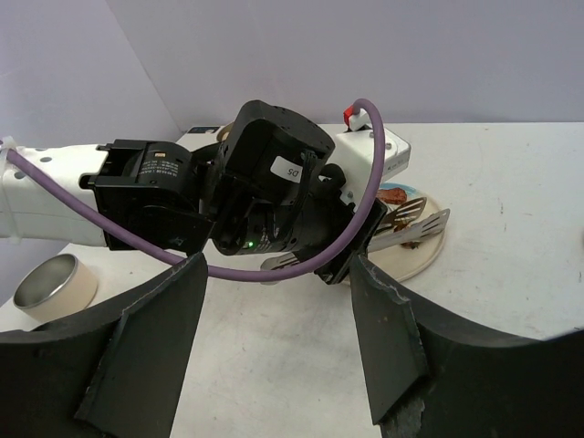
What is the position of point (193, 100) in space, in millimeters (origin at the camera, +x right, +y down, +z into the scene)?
(-273, -342, 985)

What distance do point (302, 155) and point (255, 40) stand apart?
0.637 metres

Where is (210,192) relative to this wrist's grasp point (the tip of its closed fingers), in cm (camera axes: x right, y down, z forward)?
(-5.4, -4.0, 11.3)

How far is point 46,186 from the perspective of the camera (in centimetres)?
22.3

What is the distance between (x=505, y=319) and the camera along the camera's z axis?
39.8 cm

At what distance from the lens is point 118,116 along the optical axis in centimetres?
91.4

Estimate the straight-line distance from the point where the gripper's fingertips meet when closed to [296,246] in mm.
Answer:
170

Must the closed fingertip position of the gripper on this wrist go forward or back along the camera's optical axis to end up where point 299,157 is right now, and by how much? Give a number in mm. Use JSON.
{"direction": "forward", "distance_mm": 99}

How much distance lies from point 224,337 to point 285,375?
0.111 metres

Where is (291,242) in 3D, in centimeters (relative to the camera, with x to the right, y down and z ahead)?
(-0.1, 1.5, 30.7)

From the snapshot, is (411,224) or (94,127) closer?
(411,224)

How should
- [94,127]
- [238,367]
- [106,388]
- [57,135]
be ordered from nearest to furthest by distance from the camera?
[106,388]
[238,367]
[57,135]
[94,127]

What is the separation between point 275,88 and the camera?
2.756 feet

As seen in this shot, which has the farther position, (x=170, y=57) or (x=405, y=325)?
(x=170, y=57)

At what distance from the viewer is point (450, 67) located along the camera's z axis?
637 mm

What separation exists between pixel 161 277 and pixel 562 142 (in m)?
0.678

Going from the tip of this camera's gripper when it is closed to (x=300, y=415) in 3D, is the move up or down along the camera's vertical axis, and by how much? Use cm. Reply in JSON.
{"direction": "down", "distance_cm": 19.4}

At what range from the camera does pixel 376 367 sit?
0.106m

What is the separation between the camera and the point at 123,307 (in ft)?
0.291

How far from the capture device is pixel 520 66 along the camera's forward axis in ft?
1.921

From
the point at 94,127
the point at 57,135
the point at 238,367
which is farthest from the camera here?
the point at 94,127

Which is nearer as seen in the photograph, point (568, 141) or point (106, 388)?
point (106, 388)

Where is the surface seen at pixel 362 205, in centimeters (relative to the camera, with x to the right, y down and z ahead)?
(4.8, -1.3, 24.5)

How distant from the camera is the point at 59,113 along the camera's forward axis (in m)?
0.797

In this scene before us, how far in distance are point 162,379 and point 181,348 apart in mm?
17

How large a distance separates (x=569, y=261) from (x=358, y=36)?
0.513 metres

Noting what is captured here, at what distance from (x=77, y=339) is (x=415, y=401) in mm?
67
